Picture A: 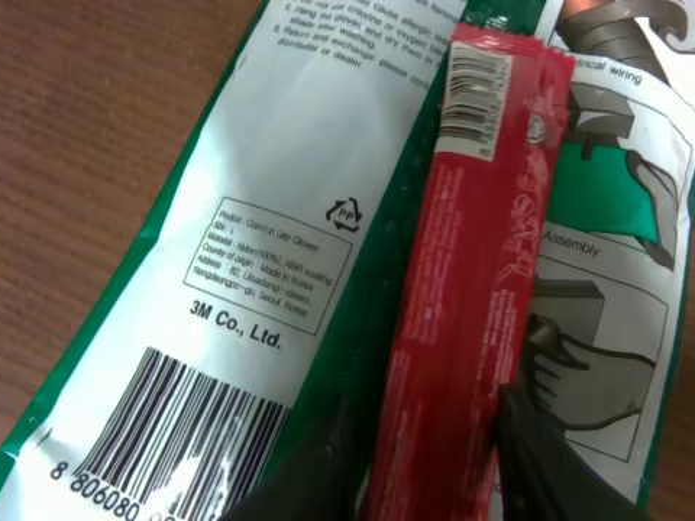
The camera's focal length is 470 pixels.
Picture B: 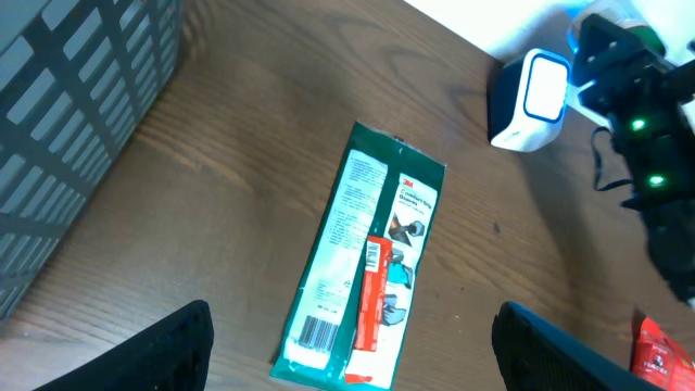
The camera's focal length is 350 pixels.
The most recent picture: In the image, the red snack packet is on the right.
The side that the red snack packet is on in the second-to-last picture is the right.
